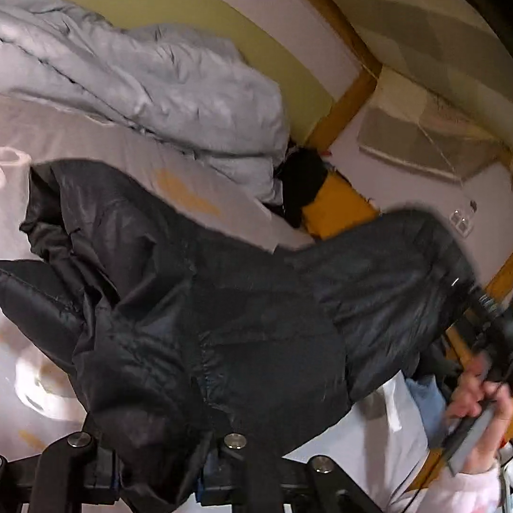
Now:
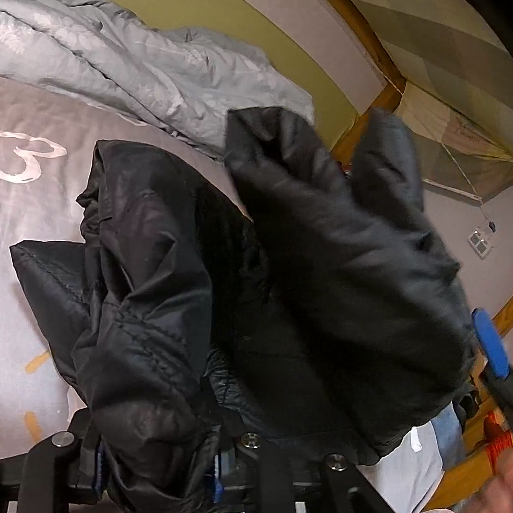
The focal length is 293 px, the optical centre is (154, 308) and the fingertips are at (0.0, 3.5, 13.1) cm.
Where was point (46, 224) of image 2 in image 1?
[7, 228]
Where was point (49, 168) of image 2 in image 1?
[14, 176]
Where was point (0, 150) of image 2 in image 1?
out of view
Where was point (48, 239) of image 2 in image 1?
[14, 254]
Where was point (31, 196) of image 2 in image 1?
out of view
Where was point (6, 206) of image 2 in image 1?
out of view
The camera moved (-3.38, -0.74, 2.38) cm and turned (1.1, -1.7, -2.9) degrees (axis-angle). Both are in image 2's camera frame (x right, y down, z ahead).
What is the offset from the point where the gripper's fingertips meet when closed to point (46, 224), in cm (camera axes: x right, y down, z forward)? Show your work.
Match in image 1: (7, 228)
Lens distortion: too large to triangulate
Depth ≈ 20.0 cm
Right of the camera ≈ -7.9 cm
Down from the camera ≈ -6.2 cm
Offset = (right, down, depth) - fingertips = (-7.9, -6.2, 20.0) - (0.0, 3.5, 13.1) = (-7.9, -9.7, 6.9) cm
If I closed now, would that point be between the fingertips? no
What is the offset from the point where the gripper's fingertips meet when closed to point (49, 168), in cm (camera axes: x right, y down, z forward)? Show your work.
Match in image 1: (14, 176)
Lens distortion: too large to triangulate
Depth ≈ 25.6 cm
Right of the camera ≈ -10.5 cm
Down from the camera ≈ -14.0 cm
Offset = (right, down, depth) - fingertips = (-10.5, -14.0, 25.6) - (0.0, 3.5, 13.1) = (-10.5, -17.5, 12.5) cm
If I closed now, would that point be between the fingertips? no
